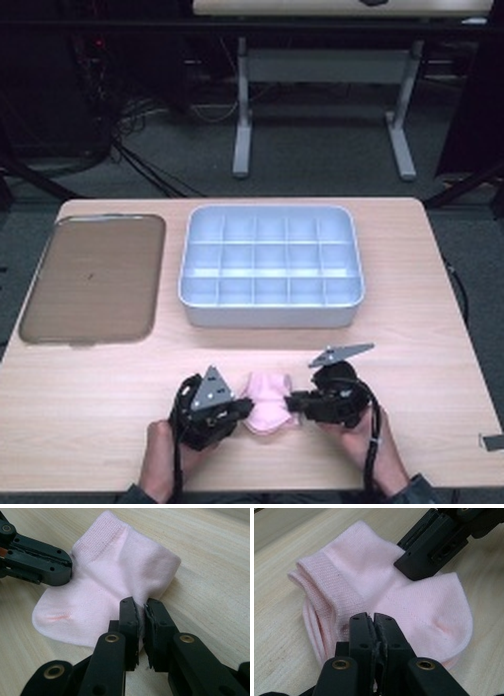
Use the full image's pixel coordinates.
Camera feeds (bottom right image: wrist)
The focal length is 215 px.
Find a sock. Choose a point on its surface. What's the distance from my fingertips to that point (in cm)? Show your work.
Where the fingertips would meet: pixel (370, 635), depth: about 11.4 cm
Sock: pixel (374, 580), depth: about 12.0 cm
Ahead = object depth - fingertip depth = 12.0 - 11.4 = 0.6 cm
Right of the fingertips: about 0.3 cm
Down from the fingertips: about -3.0 cm
Straight-line distance = sqrt(ahead^2 + right^2 + down^2) = sqrt(0.6^2 + 0.3^2 + (-3.0)^2) = 3.1 cm
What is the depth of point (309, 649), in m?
0.121
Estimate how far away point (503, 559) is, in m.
0.173
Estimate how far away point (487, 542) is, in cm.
18.5
